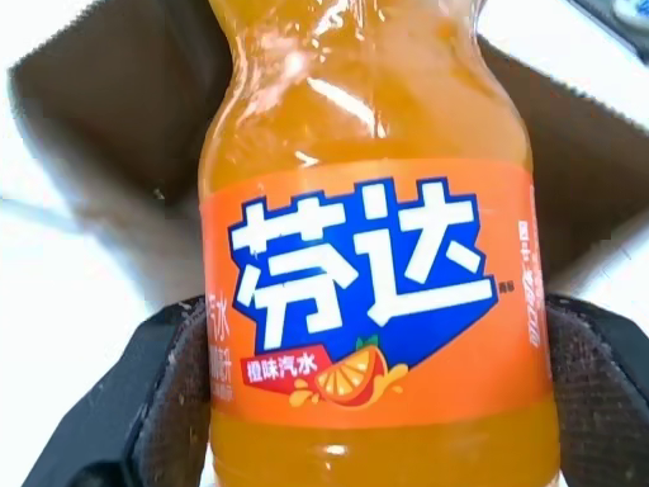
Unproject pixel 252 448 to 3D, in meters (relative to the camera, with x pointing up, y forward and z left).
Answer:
(-0.032, 0.076, 0.011)

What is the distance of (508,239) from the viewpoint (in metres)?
0.08

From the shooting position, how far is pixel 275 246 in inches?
2.97

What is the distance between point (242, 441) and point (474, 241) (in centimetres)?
4.7

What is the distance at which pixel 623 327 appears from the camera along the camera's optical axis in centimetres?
7.8

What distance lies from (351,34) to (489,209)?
0.04 metres

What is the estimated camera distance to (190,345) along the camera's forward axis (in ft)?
0.27

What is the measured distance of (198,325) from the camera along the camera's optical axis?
88 millimetres

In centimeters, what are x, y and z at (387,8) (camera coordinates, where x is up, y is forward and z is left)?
(3.9, 8.5, -1.0)

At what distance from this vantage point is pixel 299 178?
0.249 ft

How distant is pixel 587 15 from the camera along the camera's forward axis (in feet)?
1.65

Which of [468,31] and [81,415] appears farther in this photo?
[468,31]

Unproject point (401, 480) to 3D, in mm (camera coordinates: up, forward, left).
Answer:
(-34, 70, -11)

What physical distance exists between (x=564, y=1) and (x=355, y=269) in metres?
0.56

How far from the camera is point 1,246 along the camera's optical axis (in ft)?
0.83

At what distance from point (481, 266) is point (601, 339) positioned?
22 mm

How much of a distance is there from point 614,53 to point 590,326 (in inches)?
19.00

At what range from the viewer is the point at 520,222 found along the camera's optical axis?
81 mm

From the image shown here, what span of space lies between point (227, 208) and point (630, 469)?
69 millimetres
